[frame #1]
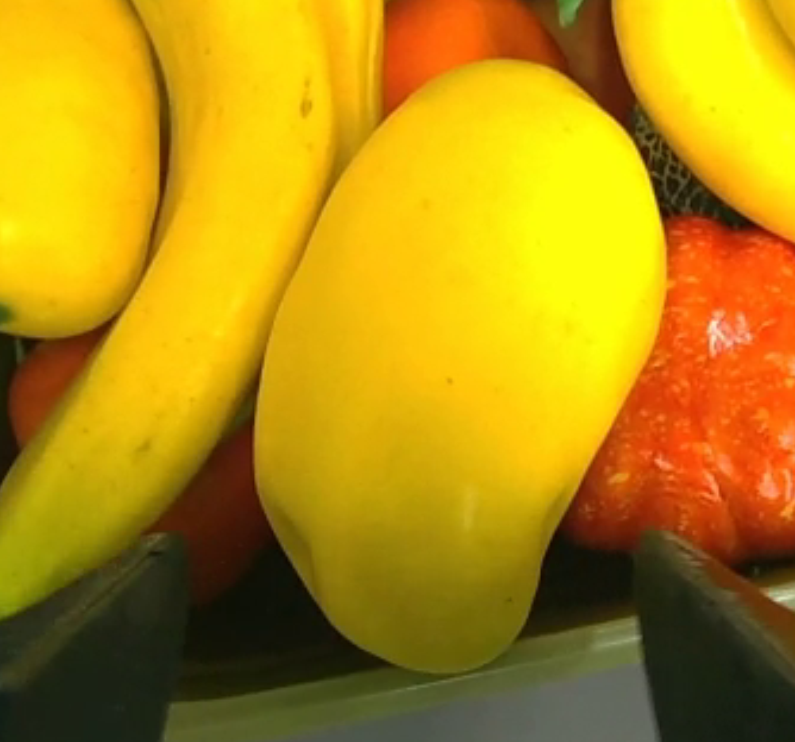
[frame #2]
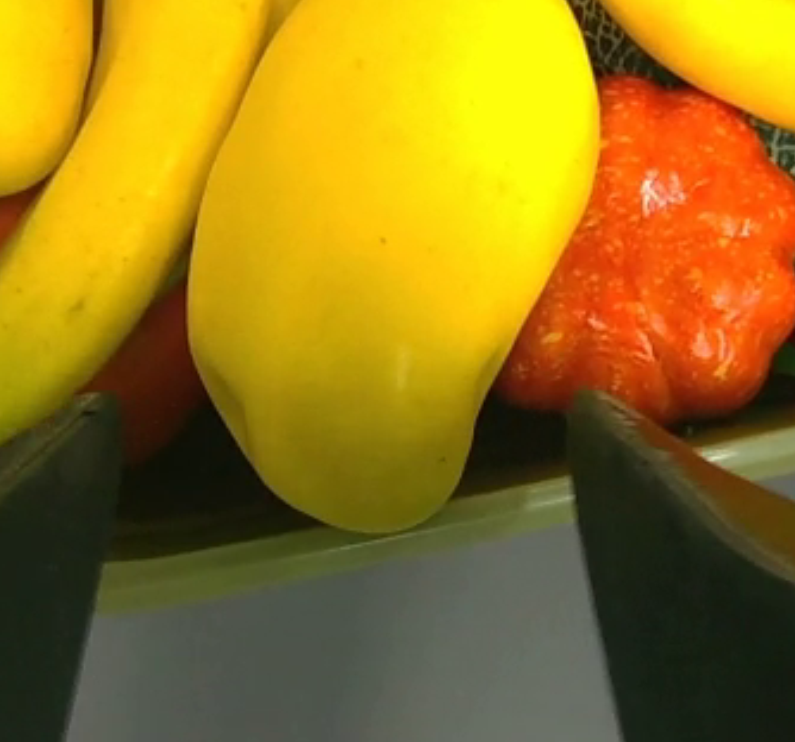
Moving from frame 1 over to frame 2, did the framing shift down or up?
Down.
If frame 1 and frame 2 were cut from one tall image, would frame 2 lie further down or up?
Down.
